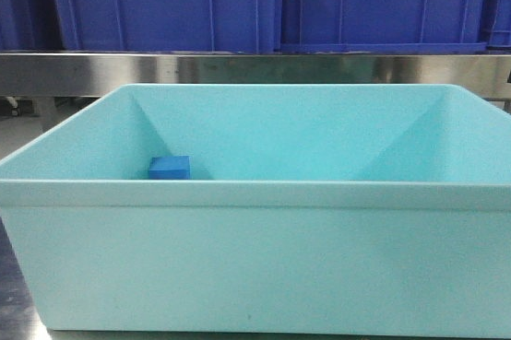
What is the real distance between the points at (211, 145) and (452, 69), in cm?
36.0
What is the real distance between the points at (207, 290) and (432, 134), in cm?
29.8
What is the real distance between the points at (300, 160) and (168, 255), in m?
0.242
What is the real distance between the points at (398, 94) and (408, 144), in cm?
5.0
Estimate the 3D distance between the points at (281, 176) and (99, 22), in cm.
42.0
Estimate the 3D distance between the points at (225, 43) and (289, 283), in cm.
52.4
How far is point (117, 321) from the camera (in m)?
0.262
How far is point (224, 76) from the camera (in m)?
0.623
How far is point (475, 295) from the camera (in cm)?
24.7
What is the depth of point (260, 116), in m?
0.446
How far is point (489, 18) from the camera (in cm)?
78.2
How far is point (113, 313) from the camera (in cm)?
26.1
